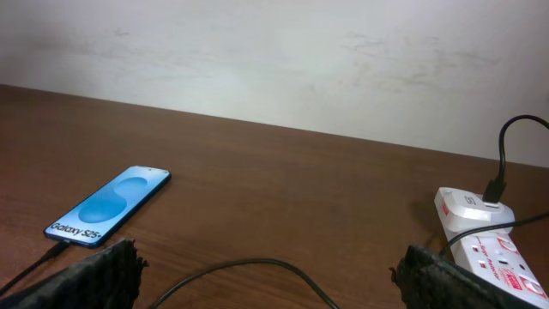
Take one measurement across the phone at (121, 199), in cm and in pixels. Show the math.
Physical size ≈ 15.5 cm
Edges: (68, 239), (163, 170)
Size in the image = √((163 − 68)² + (239 − 170)²) = 117 px
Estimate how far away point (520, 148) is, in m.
0.538
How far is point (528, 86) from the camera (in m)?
0.487
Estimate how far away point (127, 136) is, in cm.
56.2
